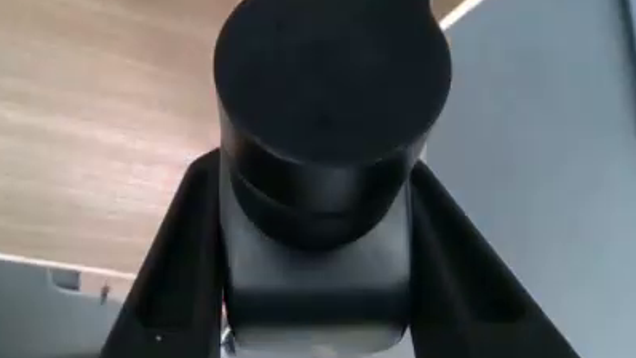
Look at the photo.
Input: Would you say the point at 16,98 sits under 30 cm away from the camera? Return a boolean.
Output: False
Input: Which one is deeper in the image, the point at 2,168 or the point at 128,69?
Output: The point at 128,69
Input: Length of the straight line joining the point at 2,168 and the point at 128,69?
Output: 15.6 cm
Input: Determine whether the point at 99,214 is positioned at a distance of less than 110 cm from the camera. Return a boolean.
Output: True
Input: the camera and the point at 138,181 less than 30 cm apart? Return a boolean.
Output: False
